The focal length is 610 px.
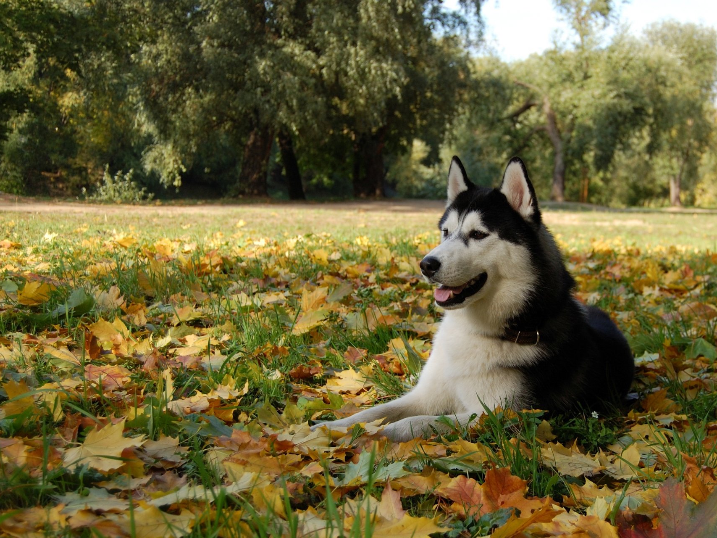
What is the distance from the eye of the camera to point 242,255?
6040 millimetres

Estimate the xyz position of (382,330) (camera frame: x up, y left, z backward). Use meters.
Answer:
(-0.37, -0.14, -3.72)

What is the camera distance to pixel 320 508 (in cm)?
178

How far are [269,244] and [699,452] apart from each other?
17.5ft

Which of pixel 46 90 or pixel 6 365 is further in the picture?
pixel 46 90

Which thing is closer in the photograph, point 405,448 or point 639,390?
point 405,448

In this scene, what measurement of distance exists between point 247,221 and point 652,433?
10.2 m

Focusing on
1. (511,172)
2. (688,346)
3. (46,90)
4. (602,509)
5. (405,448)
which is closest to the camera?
(602,509)

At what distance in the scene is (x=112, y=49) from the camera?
19.1 m

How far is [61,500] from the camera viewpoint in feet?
5.22

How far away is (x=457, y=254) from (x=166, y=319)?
1.85 metres

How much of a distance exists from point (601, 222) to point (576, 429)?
1710 centimetres

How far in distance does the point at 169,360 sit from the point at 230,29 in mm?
20032

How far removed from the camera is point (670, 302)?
4.82m

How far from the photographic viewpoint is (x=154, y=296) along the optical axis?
4.15 m

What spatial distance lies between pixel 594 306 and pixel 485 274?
5.53 feet

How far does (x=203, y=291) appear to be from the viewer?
4.27m

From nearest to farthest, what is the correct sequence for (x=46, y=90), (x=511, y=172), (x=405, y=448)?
(x=405, y=448)
(x=511, y=172)
(x=46, y=90)

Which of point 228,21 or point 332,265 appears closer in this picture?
point 332,265

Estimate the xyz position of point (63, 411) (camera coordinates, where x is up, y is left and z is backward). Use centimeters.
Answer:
(-53, 110, -223)

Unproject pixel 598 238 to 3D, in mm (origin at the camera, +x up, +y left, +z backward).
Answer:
(604, -4690, -12001)

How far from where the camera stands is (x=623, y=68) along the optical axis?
33.0 metres

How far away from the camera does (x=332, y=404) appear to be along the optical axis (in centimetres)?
273
